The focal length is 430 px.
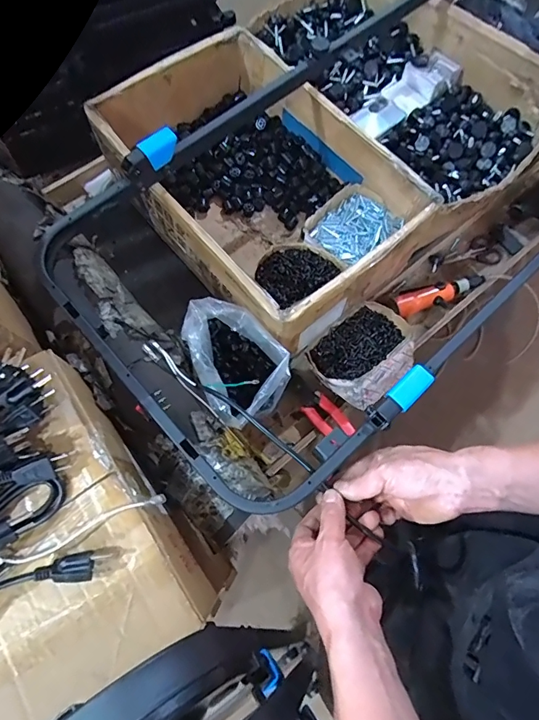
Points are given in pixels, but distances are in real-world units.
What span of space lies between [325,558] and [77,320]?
0.402 meters

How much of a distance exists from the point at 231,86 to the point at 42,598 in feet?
3.110

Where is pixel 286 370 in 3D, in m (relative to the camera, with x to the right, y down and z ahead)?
(0.025, 0.016, 0.632)

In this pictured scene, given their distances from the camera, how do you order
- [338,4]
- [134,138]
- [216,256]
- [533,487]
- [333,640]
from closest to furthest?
[333,640] < [533,487] < [216,256] < [134,138] < [338,4]

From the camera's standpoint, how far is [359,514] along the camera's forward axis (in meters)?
0.497

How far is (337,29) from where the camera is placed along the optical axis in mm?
986

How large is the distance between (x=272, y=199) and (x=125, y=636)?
0.761 metres

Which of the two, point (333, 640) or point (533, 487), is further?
point (533, 487)

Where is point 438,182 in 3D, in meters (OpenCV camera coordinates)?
(0.326, -0.341, 0.836)

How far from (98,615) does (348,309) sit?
0.548 meters

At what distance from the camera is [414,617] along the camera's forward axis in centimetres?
50.8

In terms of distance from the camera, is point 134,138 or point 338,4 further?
point 338,4

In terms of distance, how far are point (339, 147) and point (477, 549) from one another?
2.269 ft

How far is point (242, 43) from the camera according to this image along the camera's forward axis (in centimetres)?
83.0

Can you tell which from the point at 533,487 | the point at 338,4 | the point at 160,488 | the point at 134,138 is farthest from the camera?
the point at 338,4

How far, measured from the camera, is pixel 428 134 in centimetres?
86.3

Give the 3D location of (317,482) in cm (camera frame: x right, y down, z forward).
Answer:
(5.4, 13.8, 48.9)

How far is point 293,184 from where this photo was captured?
87.2 centimetres

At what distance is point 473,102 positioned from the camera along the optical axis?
2.939 ft

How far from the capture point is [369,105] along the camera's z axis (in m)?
0.897

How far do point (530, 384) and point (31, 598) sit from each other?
5.700 feet

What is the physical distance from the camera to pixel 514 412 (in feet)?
5.619

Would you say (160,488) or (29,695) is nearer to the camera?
(29,695)
